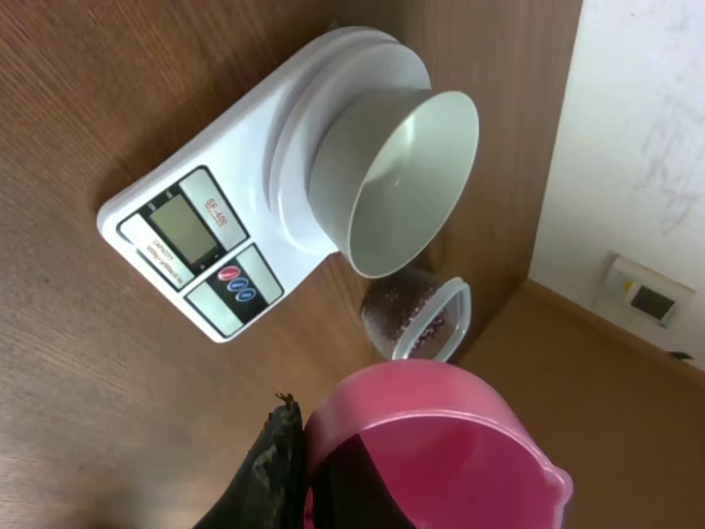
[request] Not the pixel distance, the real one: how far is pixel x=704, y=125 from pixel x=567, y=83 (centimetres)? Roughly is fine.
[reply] 16 centimetres.
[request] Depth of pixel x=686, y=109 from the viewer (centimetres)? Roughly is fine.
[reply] 56 centimetres.
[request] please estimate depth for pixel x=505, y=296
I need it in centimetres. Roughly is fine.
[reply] 103 centimetres.
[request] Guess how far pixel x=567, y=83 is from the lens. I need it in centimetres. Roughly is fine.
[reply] 63 centimetres.
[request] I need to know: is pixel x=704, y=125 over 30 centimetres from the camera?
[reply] Yes.
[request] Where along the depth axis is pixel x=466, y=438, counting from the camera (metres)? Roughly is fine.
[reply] 0.09 metres.
